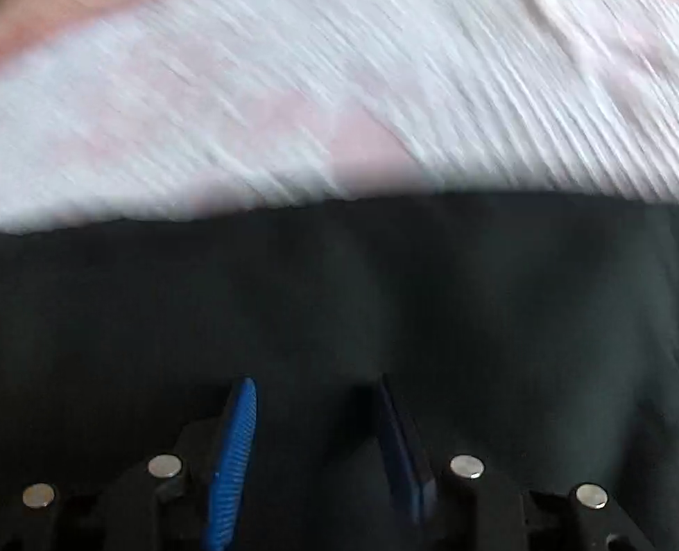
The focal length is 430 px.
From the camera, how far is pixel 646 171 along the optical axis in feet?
0.58

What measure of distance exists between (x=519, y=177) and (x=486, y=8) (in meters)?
0.16

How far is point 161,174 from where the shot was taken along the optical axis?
22.2 centimetres

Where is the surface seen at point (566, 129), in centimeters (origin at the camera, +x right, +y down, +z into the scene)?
(12.2, -7.8, 19.7)

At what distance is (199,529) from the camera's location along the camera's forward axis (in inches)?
2.60

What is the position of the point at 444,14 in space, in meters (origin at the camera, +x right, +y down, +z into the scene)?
(0.076, -0.182, 0.254)

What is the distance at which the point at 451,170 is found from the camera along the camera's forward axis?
0.640ft

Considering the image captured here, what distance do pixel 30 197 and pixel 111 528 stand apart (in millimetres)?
269

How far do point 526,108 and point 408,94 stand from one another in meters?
0.07

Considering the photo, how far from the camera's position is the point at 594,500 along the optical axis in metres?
0.07

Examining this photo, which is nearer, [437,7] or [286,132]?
[286,132]

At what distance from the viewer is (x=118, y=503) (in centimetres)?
6.4

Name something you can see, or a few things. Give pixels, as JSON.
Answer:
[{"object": "pants", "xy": [519, 315]}]

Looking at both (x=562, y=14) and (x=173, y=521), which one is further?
(x=562, y=14)

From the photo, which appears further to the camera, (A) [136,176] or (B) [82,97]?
(B) [82,97]

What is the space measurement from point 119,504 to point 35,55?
515 mm

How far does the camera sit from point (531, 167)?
0.19m

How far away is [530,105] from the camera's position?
0.680 feet
